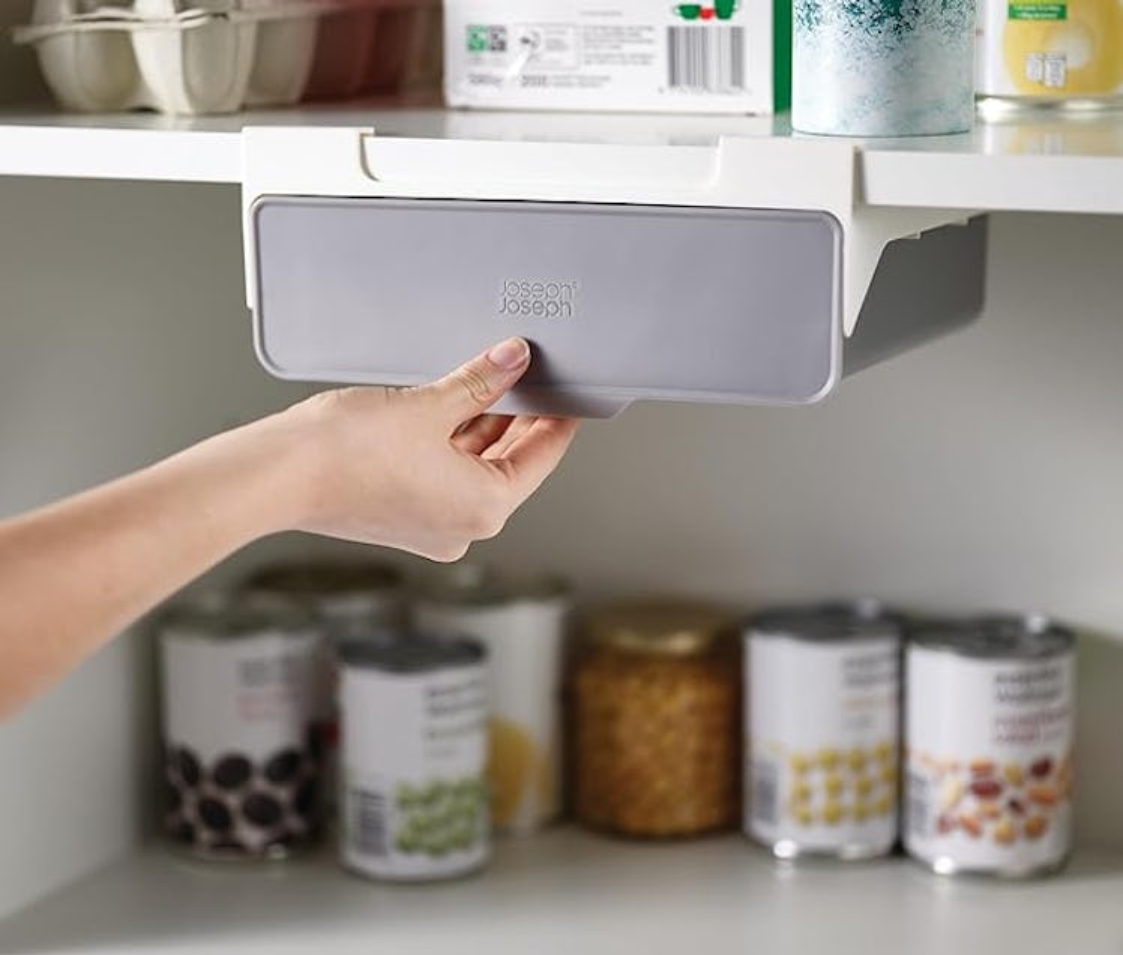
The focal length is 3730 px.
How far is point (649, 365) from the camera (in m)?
1.356
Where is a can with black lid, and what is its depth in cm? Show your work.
Location: (240, 729)
Endpoints: (234, 602), (246, 858)
Apparent size = √((246 − 234)² + (858 − 602)²) = 256 px
True size ≈ 11.3 cm
Depth = focal length × true size / apparent size = 3730 × 11.3 / 256 = 164.6 cm
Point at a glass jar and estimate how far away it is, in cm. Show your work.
Location: (656, 720)
Endpoints: (653, 834), (659, 602)
Apparent size = √((659 − 653)² + (834 − 602)²) = 232 px
True size ≈ 10.2 cm
Depth = focal length × true size / apparent size = 3730 × 10.2 / 232 = 164.0 cm
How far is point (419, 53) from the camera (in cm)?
164.5
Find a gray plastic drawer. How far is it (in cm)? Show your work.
Location: (593, 299)
Endpoints: (257, 287), (978, 305)
Apparent size = √((978 − 257)² + (305 − 287)²) = 721 px
True size ≈ 26.4 cm
Depth = focal length × true size / apparent size = 3730 × 26.4 / 721 = 136.6 cm
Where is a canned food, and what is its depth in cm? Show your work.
Location: (514, 683)
Endpoints: (490, 575), (541, 828)
Apparent size = √((541 − 490)² + (828 − 575)²) = 258 px
True size ≈ 11.6 cm
Depth = focal length × true size / apparent size = 3730 × 11.6 / 258 = 167.7 cm
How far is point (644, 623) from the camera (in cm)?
166.0
